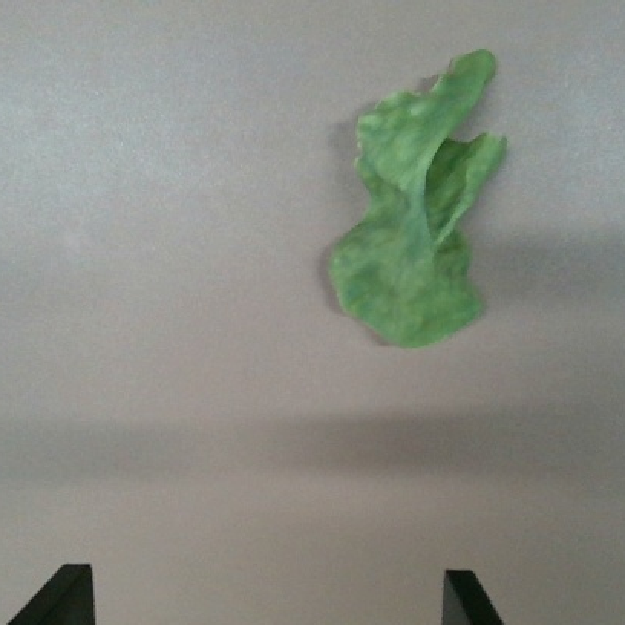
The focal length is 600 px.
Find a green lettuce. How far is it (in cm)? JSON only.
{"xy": [399, 267], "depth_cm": 25.1}
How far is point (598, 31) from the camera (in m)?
0.256
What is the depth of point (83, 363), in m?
0.303
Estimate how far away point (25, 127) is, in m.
0.272
